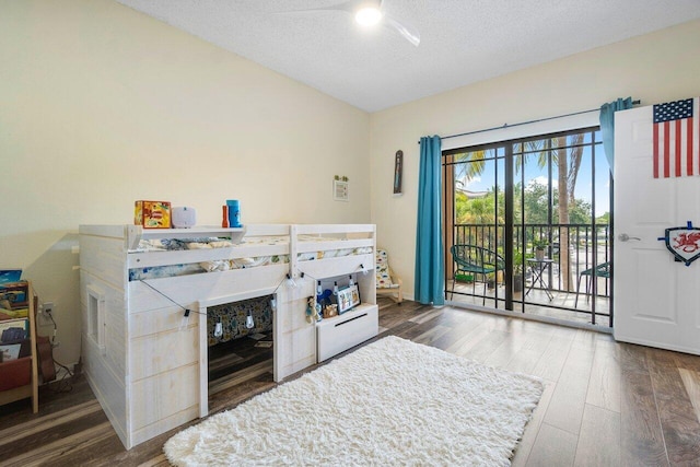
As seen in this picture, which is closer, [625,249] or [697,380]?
[697,380]

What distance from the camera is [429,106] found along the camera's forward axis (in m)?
3.80

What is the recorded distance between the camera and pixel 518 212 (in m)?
3.39

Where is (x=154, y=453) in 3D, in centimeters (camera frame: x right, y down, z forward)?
(-85, 96, 133)

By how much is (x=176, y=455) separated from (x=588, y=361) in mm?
2597

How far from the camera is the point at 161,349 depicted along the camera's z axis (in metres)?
1.47

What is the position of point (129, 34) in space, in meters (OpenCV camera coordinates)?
(-1.59, -1.44, 2.21)

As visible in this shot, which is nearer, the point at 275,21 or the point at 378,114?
the point at 275,21

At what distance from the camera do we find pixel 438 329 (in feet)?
9.33

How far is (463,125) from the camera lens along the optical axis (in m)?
3.54

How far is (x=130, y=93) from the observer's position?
7.29 ft

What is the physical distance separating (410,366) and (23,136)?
9.24ft

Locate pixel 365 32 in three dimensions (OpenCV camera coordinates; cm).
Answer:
(13, -165, 251)

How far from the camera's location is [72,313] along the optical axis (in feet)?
6.72

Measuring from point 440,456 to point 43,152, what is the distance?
2776 mm

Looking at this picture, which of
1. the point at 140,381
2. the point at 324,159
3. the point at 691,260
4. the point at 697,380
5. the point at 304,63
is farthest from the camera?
the point at 324,159

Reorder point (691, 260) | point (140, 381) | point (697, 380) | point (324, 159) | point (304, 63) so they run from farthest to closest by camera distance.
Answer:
point (324, 159)
point (304, 63)
point (691, 260)
point (697, 380)
point (140, 381)

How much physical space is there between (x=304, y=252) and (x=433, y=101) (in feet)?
9.04

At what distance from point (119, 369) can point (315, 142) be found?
9.34ft

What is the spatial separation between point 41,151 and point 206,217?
107 centimetres

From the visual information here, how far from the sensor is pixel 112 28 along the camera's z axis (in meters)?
2.14

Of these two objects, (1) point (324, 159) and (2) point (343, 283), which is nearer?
(2) point (343, 283)

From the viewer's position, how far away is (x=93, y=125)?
2.08 meters
